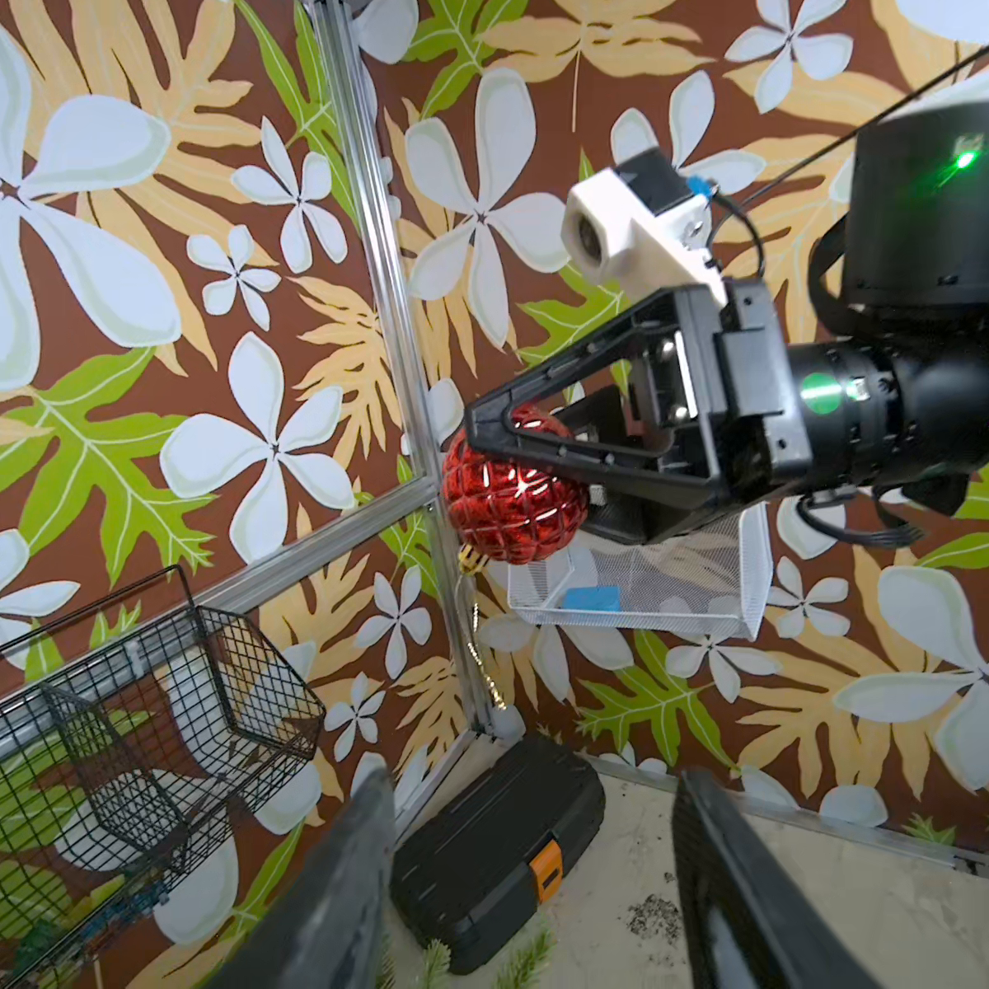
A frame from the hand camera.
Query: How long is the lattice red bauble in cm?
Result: 4.8 cm end to end.
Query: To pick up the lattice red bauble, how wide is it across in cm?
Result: Around 3.2 cm, I'd say.
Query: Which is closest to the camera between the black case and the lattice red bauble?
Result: I'd say the lattice red bauble.
